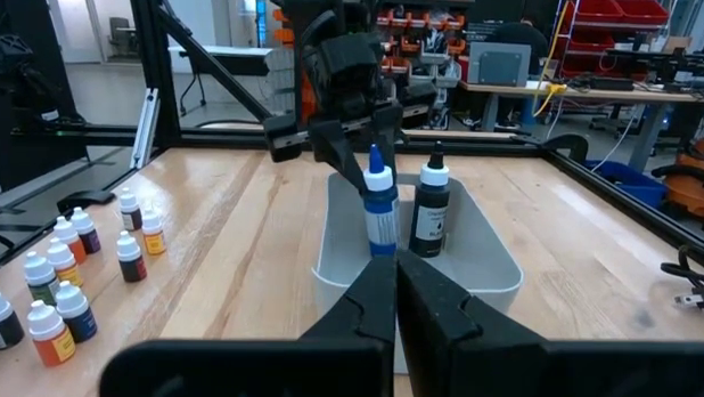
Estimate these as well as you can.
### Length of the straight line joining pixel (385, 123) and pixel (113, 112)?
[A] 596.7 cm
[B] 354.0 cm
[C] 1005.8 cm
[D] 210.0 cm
[B]

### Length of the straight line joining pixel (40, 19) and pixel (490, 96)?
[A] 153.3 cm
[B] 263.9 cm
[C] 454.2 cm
[B]

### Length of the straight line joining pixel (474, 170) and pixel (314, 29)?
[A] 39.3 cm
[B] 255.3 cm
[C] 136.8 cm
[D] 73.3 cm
[A]

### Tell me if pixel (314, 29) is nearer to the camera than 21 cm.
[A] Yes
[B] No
[B]

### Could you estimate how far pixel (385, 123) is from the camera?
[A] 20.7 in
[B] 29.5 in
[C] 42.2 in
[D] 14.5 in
[D]

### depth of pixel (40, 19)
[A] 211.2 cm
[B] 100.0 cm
[A]

